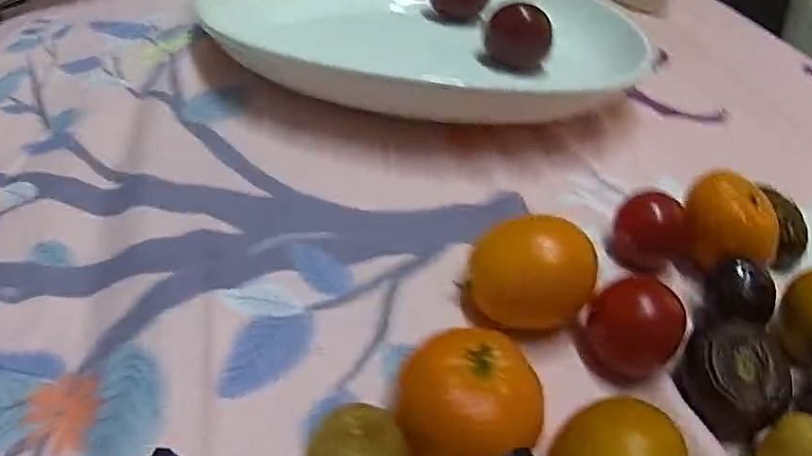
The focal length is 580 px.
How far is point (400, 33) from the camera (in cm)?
31.9
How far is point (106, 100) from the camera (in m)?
0.262
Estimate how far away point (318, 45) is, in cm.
30.0
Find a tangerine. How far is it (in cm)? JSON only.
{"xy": [468, 391], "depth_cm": 12.9}
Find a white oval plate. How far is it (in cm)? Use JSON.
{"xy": [341, 27], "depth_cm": 32.1}
